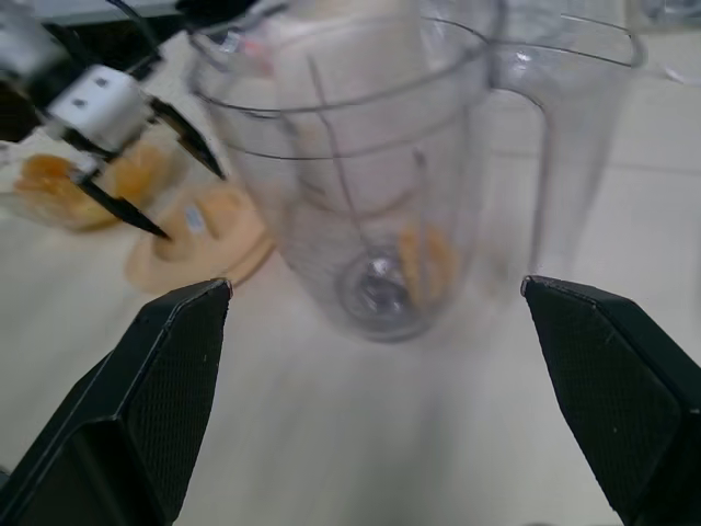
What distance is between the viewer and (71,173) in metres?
0.317

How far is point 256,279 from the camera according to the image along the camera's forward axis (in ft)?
1.106

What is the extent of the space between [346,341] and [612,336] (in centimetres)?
21.5

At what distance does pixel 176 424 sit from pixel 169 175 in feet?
1.344

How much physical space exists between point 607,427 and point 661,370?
0.63 inches

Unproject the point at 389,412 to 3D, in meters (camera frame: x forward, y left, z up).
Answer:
(0.243, -0.025, -0.084)

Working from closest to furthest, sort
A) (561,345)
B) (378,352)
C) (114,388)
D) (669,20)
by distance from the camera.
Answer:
(114,388)
(561,345)
(378,352)
(669,20)

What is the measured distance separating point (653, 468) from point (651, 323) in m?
0.022

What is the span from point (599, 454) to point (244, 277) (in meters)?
0.289

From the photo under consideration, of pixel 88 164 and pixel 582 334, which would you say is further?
pixel 88 164

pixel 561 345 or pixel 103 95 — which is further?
pixel 103 95

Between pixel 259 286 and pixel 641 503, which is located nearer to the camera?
pixel 641 503

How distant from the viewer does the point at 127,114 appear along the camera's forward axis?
0.947ft

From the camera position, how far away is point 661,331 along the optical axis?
68mm

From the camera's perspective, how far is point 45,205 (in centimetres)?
39.3

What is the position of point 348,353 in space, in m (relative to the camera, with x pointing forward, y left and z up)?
(0.272, -0.003, -0.057)

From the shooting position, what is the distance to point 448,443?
0.222 m

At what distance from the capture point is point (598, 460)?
7.4 centimetres

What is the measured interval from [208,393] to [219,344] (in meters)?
0.012

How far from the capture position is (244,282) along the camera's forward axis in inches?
13.36

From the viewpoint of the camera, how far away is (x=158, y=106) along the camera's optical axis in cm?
31.9

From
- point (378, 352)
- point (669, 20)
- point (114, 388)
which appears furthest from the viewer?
point (669, 20)

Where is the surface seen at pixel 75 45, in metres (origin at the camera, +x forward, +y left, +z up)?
(0.294, 0.185, 0.149)
